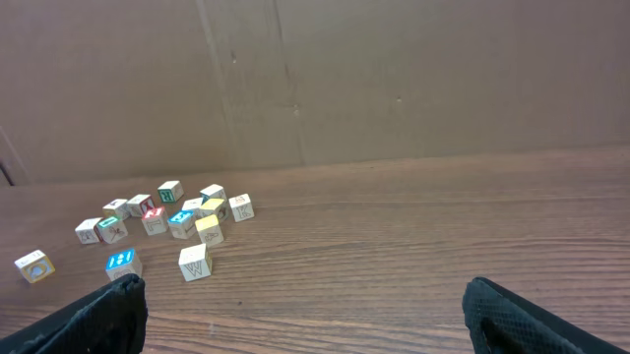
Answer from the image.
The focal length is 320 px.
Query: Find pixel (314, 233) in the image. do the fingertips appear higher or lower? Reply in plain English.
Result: In the image, the fingertips appear lower than pixel (314, 233).
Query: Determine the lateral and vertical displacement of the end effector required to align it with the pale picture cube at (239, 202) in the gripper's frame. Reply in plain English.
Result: In gripper coordinates, pointing the fingers straight at the pale picture cube at (239, 202) calls for a shift of 11.5 cm to the left and 17.1 cm down.
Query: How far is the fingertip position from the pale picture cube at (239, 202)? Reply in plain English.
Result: The Euclidean distance from the gripper fingertips to the pale picture cube at (239, 202) is 41.5 cm.
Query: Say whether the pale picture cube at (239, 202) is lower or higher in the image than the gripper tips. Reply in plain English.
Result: The pale picture cube at (239, 202) is higher in the image.
